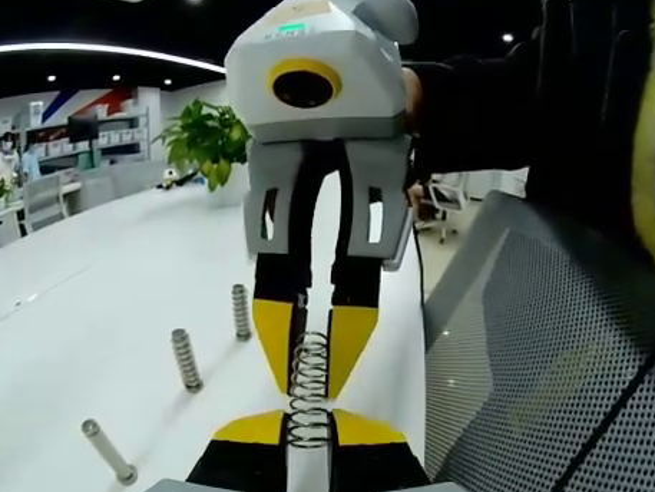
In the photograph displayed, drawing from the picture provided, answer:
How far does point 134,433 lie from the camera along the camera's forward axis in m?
0.160

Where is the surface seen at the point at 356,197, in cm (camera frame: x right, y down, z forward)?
(1.3, -2.3, 14.0)

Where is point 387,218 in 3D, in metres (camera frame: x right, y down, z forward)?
(0.027, -0.013, 0.136)

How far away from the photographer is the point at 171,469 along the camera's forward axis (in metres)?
0.140

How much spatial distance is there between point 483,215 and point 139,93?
23.180 ft

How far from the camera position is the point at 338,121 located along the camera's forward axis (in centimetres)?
12.9

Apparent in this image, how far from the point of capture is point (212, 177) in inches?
30.53

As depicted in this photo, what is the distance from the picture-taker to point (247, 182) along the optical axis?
0.861 metres

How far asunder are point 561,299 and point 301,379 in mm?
174

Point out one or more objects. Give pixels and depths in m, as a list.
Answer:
- thin silvery coiled spring [310, 379]: 0.133 m

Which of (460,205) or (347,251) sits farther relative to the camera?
(460,205)

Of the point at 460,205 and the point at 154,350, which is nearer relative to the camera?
the point at 154,350

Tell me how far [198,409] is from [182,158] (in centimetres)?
78.7

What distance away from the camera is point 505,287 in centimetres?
23.1

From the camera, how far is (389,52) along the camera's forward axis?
0.343ft

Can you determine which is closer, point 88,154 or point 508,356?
point 508,356

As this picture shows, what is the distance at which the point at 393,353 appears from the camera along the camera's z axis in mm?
274

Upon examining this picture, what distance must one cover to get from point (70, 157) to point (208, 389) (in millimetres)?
5286
